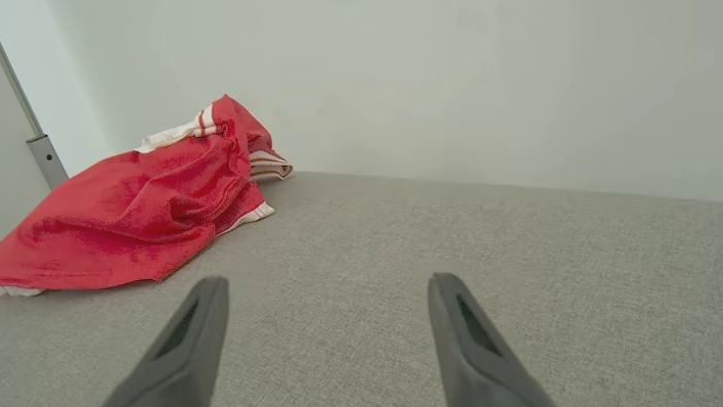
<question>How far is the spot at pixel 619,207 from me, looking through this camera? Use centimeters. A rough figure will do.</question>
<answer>36 centimeters</answer>
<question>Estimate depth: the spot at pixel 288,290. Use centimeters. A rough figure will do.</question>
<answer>32 centimeters</answer>
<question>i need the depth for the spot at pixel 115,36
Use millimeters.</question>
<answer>993 millimeters</answer>
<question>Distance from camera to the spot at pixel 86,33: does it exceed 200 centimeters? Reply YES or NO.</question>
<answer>NO</answer>
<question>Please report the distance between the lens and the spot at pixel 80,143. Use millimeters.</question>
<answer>1147 millimeters</answer>
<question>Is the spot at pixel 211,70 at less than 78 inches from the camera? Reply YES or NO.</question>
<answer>YES</answer>
